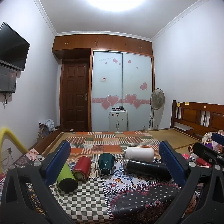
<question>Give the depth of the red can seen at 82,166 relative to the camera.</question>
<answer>0.36m</answer>
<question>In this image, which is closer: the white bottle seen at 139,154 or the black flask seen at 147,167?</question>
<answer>The black flask</answer>
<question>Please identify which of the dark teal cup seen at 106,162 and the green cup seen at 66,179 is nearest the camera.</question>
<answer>The green cup</answer>
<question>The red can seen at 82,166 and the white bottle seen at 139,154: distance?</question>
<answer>0.25m</answer>
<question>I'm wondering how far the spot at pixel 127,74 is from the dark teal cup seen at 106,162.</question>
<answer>2.27m</answer>
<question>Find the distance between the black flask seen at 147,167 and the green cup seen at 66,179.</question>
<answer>0.29m</answer>
